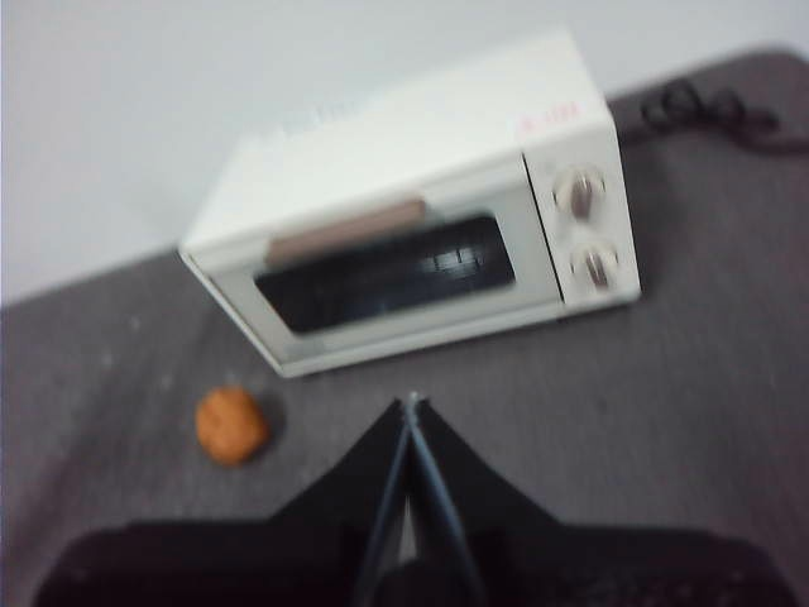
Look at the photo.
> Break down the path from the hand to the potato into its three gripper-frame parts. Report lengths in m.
The hand-frame displacement from the fingertips to the potato is 0.168 m to the left, 0.223 m down and 0.336 m forward.
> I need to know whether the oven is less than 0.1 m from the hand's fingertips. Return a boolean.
false
